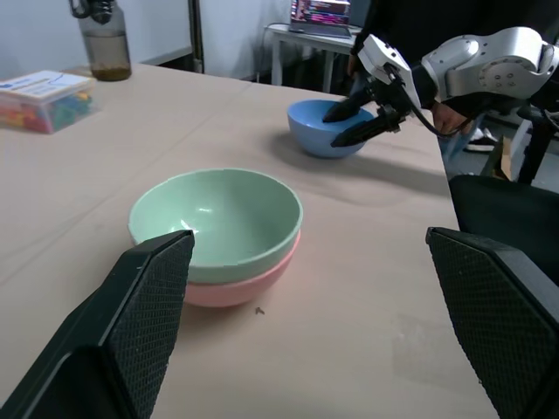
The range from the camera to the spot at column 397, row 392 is 0.241 m.
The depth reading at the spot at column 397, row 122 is 0.428 m.
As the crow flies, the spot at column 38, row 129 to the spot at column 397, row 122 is 0.530 m.
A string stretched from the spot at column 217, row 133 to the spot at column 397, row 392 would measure 0.442 m.
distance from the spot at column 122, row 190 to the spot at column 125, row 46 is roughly 0.482 m
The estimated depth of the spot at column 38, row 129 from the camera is 0.528 m.
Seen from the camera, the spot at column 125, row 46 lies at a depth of 0.732 m.
